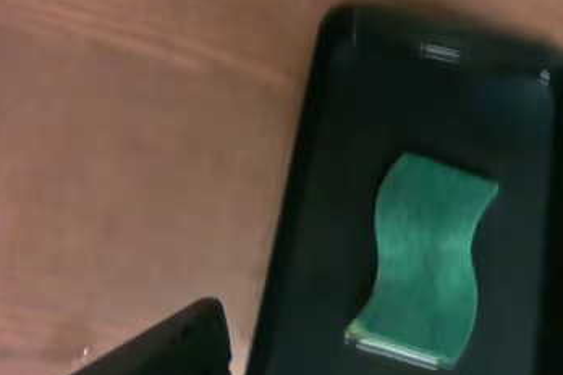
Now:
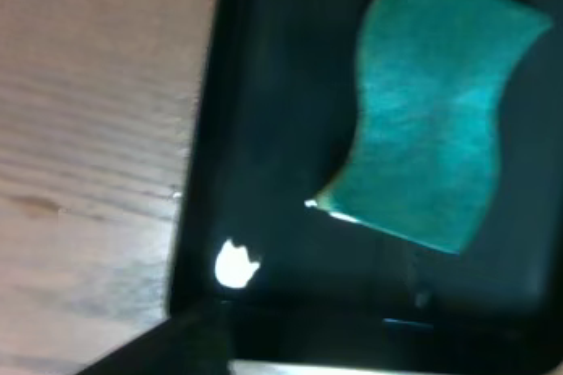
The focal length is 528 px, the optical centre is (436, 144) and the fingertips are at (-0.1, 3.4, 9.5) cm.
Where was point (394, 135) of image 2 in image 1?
[400, 274]
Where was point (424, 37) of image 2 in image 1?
[416, 205]
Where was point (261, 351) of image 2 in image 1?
out of view
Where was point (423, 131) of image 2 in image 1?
[420, 269]
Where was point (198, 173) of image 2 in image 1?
[264, 314]
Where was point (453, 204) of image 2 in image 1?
[448, 322]
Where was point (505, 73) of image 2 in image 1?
[474, 224]
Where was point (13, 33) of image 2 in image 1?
[147, 223]
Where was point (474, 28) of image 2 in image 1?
[449, 195]
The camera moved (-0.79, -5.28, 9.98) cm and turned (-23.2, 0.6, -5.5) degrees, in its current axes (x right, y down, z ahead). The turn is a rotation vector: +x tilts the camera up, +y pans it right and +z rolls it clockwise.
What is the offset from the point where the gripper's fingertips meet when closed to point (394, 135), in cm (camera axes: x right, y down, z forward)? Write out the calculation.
Same point in image 1: (400, 274)
Lens distortion: small
Without the rotation = (400, 274) rotated by (23.2, -0.6, 5.5) degrees = (393, 53)
Disparity in y = 53 - 135 = -82 px
Pixels from centre = 53 - 144 = -91 px
Depth = (focal length × move down - pixels from centre × move ahead) / disparity = (528 × (-5.28) - (-91) × 9.98) / (-82) = (-2787.84 - (-908.18)) / (-82) = -1879.66 / (-82) = 22.9 cm
Right of the camera = (x - centre x) × depth / focal length = (394 - 436) × 22.9 / 528 = -1.8 cm
Down from the camera = (y - centre y) × depth / focal length = (135 - 144) × 22.9 / 528 = -0.4 cm
From the fingertips = (right, down, depth) - fingertips = (-1.8, -0.4, 22.9) - (-0.1, 3.4, 9.5) = (-1.7, -3.8, 13.4) cm
Between the fingers? no
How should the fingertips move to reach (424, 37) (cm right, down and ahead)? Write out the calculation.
Same point in image 1: (416, 205)
Lens distortion: small
Without the rotation = (416, 205) rotated by (23.2, -0.6, 5.5) degrees = (414, -16)
Disparity in y = -16 - 37 = -53 px
Pixels from centre = -16 - 144 = -160 px
Depth = (focal length × move down - pixels from centre × move ahead) / disparity = (528 × (-5.28) - (-160) × 9.98) / (-53) = (-2787.84 - (-1596.8)) / (-53) = -1191.04 / (-53) = 22.5 cm
Right of the camera = (x - centre x) × depth / focal length = (424 - 436) × 22.5 / 528 = -0.5 cm
Down from the camera = (y - centre y) × depth / focal length = (37 - 144) × 22.5 / 528 = -4.6 cm
From the fingertips = (right, down, depth) - fingertips = (-0.5, -4.6, 22.5) - (-0.1, 3.4, 9.5) = (-0.4, -8.0, 13.0) cm
Between the fingers? no
